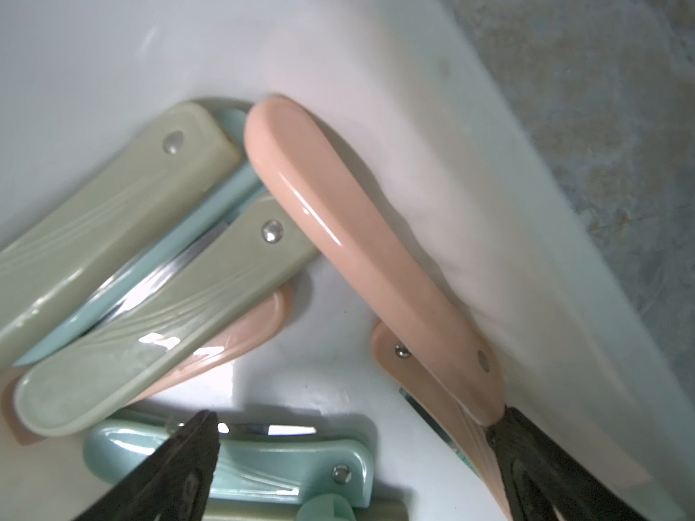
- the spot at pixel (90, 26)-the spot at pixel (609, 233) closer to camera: The spot at pixel (90, 26).
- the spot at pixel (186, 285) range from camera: 3 in.
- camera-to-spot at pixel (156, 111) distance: 3 in.
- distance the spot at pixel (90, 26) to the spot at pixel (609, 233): 7 in.
